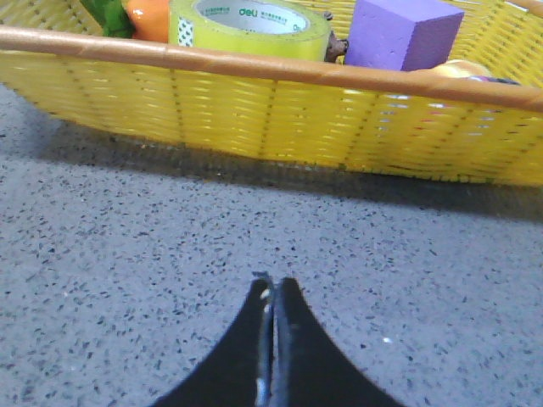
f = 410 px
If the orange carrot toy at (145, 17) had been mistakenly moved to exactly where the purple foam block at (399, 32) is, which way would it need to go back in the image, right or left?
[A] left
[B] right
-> [A] left
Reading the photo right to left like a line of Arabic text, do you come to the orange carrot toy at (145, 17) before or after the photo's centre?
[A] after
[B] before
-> [A] after
